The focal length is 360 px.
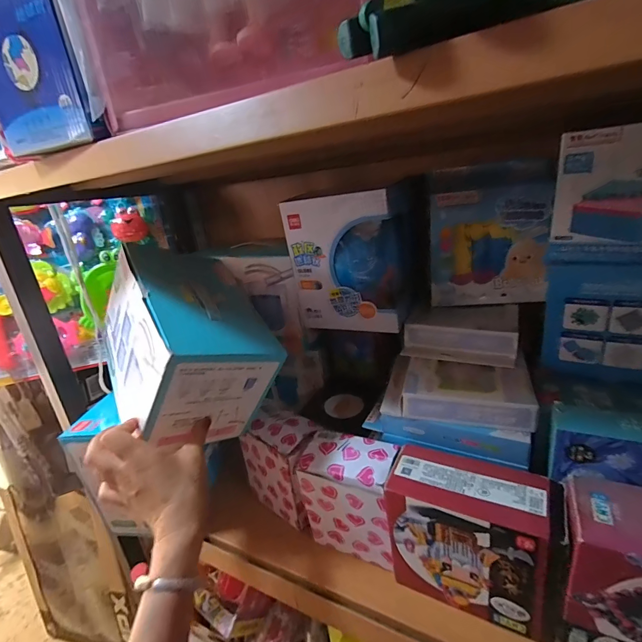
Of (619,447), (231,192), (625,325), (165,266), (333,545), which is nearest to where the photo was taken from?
(619,447)

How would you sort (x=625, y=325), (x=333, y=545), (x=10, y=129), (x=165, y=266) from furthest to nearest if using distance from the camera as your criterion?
(x=165, y=266)
(x=333, y=545)
(x=625, y=325)
(x=10, y=129)

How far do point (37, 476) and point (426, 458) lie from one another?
855mm

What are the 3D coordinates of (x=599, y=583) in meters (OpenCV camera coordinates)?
(0.217, 0.205, 0.283)

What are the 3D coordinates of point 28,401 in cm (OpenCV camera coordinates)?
(-59.6, 16.4, 73.7)

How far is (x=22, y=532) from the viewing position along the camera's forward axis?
34.27 inches

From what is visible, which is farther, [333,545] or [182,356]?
[333,545]

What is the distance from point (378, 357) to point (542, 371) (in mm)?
215

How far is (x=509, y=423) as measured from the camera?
372 millimetres

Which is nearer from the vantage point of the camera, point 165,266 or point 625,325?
point 625,325

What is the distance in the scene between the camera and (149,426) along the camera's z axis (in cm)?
38.3

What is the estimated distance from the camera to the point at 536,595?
0.322m

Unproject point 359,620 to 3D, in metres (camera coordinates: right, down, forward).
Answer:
(0.043, 0.328, 0.396)

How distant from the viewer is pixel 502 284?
1.621 feet

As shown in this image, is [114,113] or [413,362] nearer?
[114,113]

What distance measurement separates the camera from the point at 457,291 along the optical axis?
51.2 centimetres

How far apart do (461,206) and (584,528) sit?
0.363m

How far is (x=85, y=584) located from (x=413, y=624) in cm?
92.4

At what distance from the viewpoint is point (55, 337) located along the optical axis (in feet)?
1.690

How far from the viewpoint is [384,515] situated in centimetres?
38.4

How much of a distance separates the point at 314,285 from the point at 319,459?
22.3 cm

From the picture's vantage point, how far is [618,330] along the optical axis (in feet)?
1.248

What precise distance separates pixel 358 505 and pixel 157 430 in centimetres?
23.4
